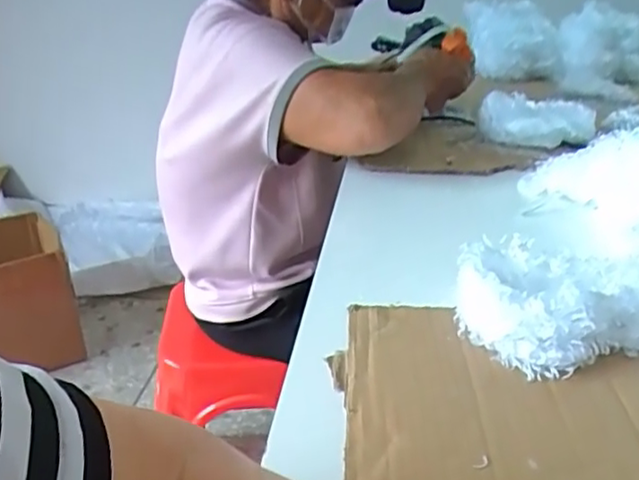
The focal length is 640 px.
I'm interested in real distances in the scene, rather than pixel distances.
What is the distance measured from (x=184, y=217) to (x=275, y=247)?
0.436 feet

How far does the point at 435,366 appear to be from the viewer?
402 mm

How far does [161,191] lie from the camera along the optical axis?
89.8 cm

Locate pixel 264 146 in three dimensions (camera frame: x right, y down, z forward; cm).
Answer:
(-6.7, -11.4, 78.1)

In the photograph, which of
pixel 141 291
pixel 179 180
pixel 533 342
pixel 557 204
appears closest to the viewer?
pixel 533 342

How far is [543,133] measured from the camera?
808mm

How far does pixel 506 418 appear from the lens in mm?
361

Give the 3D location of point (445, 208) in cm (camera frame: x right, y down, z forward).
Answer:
(14.4, -3.5, 73.4)

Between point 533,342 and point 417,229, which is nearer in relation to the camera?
point 533,342

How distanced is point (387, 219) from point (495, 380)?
1.167ft

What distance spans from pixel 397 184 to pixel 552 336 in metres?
0.359

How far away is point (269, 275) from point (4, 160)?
196.6cm

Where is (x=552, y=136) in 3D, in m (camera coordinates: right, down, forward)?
(0.293, -0.131, 0.811)

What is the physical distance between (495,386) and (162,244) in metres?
2.163

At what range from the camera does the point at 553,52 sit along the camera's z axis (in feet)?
4.208

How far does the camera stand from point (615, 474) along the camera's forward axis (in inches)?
12.80

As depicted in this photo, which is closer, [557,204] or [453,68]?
[557,204]

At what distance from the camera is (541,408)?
0.367 m

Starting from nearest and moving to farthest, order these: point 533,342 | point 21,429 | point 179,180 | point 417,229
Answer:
1. point 21,429
2. point 533,342
3. point 417,229
4. point 179,180

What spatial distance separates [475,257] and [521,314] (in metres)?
0.059

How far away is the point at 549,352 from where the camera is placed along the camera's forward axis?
0.395 meters

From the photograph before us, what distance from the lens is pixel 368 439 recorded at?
0.348 meters

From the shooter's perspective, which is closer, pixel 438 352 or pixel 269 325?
pixel 438 352
